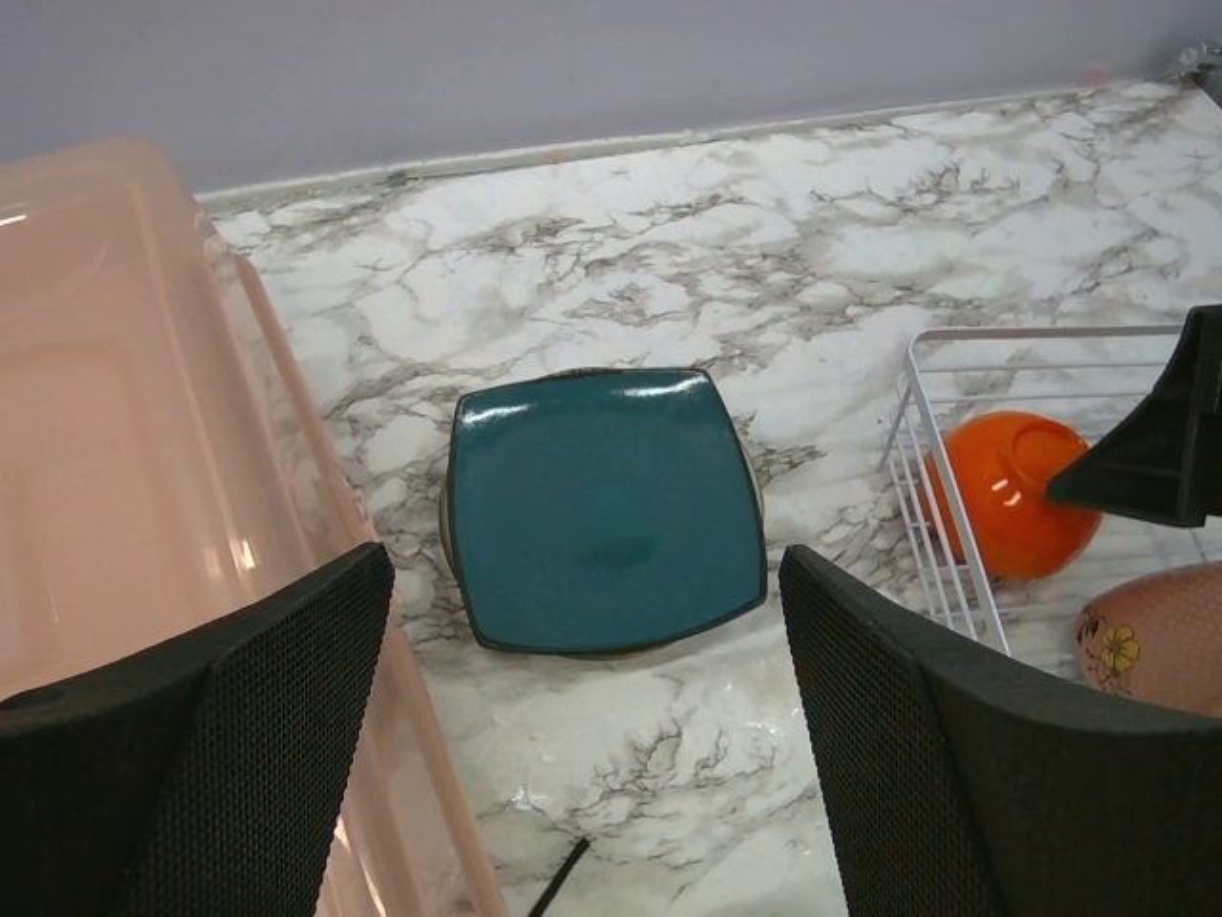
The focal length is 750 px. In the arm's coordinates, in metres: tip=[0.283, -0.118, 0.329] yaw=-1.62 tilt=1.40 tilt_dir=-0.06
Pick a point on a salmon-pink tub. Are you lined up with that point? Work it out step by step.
Salmon-pink tub: pixel (115, 423)
Where the gripper would land if lowered vertically: (582, 778)
Gap right in the image: about -0.175 m
Gap up in the image: about 0.093 m
Image right, in the arm's axes = (cos(yaw), sin(yaw)) = (cos(-1.62), sin(-1.62)) = (-0.049, -0.999)
Image up, in the arm's axes = (-sin(yaw), cos(yaw)) = (0.999, -0.049)
Move = gap right * image right + gap up * image up = -0.175 * (-0.049, -0.999) + 0.093 * (0.999, -0.049) = (0.101, 0.170) m
New position = tip + move = (0.283, -0.118) + (0.101, 0.170) = (0.384, 0.052) m
Distance to move = sqrt(0.101^2 + 0.170^2) = 0.198 m
Lined up (within 0.02 m)? 0.198 >= 0.02, so no
